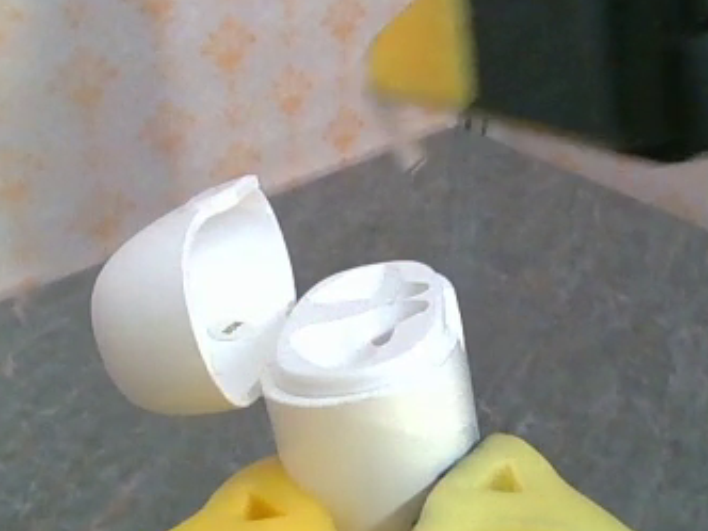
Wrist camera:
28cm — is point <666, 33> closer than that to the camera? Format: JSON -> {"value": true}
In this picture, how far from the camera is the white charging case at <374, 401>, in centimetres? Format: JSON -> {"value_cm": 8.0}
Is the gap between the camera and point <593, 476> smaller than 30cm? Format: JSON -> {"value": false}
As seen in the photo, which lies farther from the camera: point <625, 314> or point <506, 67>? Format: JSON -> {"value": "point <625, 314>"}
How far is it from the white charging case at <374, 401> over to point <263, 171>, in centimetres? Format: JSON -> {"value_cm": 77.4}
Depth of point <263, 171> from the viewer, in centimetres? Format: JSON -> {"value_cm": 84.0}
